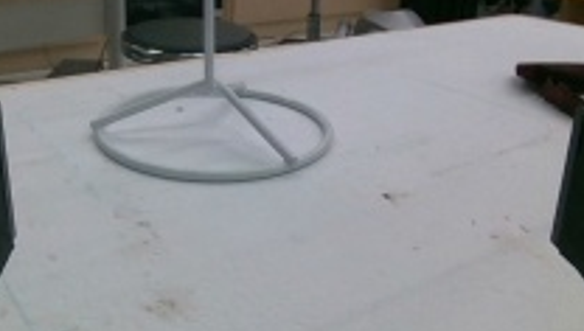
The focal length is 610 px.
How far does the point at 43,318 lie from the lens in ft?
0.661

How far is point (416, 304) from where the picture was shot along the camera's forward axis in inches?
8.94

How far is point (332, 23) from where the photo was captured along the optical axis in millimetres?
3498

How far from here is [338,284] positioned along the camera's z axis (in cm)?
23.3

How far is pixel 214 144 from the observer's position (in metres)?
0.341

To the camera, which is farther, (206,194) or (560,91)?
(560,91)

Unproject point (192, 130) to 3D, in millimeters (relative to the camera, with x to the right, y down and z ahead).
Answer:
(-60, -21, 359)

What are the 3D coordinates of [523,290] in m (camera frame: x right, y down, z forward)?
(0.084, 0.045, 0.240)

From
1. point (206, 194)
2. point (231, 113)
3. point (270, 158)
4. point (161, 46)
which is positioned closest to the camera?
point (206, 194)

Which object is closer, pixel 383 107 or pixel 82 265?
pixel 82 265

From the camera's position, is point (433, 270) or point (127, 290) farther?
point (433, 270)

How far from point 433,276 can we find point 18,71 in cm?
249.7

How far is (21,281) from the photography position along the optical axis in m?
0.218

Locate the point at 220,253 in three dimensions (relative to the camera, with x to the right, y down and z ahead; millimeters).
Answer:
(-29, 35, 245)

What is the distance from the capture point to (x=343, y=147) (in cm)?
35.1

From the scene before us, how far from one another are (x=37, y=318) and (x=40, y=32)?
1.850m

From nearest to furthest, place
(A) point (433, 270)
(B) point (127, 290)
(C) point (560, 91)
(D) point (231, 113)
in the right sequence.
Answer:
1. (B) point (127, 290)
2. (A) point (433, 270)
3. (D) point (231, 113)
4. (C) point (560, 91)

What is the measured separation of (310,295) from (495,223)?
0.103 metres

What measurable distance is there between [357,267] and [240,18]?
9.914ft

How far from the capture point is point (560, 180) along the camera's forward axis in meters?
0.328

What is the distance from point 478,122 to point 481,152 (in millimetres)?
53

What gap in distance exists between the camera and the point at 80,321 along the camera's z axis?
202mm

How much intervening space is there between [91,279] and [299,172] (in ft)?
0.417
